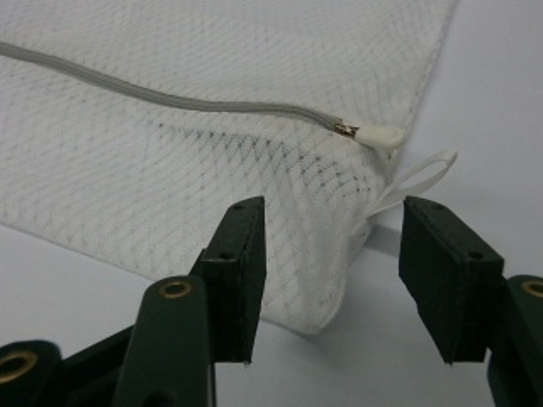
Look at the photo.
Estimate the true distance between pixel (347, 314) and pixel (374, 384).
About 0.9 in
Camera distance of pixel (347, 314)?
About 4.9 in
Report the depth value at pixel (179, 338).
About 2.3 in
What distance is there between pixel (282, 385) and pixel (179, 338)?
About 2.7 in
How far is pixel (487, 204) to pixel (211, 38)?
About 6.8 in
